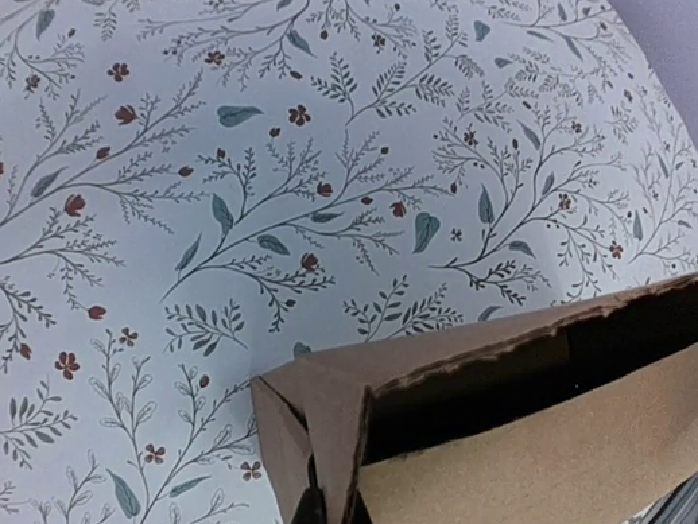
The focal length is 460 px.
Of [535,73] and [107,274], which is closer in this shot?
[107,274]

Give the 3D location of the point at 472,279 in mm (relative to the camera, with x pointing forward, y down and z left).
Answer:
(338, 13, -93)

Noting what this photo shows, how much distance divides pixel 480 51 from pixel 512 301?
0.233 m

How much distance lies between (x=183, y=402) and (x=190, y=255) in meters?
0.094

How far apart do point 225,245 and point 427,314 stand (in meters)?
0.147

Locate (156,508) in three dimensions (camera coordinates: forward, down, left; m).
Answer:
(0.245, 0.156, 0.121)

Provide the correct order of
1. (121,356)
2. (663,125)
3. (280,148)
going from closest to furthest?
(121,356) → (280,148) → (663,125)

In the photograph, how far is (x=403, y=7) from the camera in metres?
0.378

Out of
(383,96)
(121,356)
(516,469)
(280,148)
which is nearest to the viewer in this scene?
(516,469)

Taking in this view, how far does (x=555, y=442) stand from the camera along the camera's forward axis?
0.389 ft

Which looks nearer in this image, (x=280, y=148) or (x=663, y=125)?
(x=280, y=148)

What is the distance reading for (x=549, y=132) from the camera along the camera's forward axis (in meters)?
0.395

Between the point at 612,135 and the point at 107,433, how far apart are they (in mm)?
528

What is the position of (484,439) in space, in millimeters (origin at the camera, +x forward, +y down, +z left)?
(112, 47, -36)

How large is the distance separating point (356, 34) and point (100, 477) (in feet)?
1.263

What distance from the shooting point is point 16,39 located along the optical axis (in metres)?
0.274

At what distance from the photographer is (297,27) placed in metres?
0.342

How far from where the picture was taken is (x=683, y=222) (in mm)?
439

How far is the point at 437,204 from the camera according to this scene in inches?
13.46

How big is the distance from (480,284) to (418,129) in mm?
130

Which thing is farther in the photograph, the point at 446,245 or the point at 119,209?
the point at 446,245

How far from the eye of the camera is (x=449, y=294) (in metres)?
0.330

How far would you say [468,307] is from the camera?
1.090 feet
